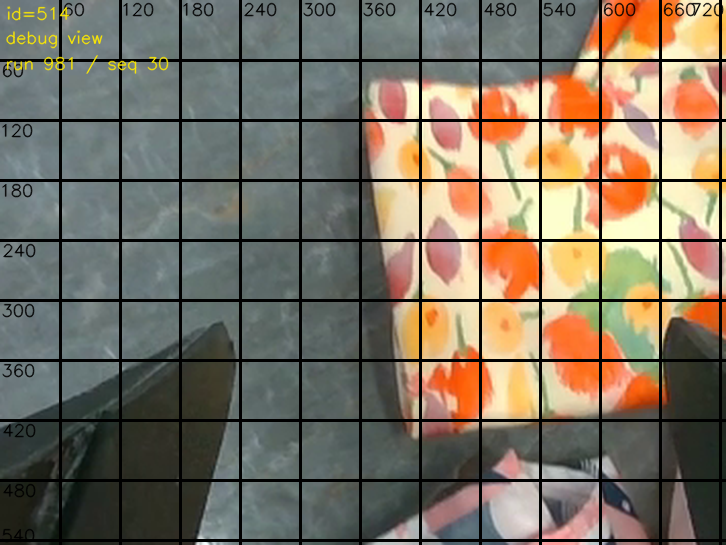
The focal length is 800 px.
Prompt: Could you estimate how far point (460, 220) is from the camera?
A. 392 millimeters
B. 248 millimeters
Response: A

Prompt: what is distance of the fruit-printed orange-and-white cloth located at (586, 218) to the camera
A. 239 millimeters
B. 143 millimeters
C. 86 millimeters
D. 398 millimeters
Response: D

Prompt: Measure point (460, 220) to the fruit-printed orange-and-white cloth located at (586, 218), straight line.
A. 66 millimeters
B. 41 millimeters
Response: A

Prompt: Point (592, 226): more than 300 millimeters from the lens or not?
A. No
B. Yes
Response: B

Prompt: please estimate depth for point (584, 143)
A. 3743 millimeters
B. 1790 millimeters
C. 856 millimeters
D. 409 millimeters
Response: D

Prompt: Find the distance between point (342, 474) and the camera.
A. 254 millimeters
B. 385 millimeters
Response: B

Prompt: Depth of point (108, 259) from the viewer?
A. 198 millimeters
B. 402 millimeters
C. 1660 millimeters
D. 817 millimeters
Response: B

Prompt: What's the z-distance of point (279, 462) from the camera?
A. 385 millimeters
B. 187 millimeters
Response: A

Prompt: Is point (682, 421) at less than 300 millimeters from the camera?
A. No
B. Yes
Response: B

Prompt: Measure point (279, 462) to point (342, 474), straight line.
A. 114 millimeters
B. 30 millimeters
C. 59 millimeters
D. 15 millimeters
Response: B

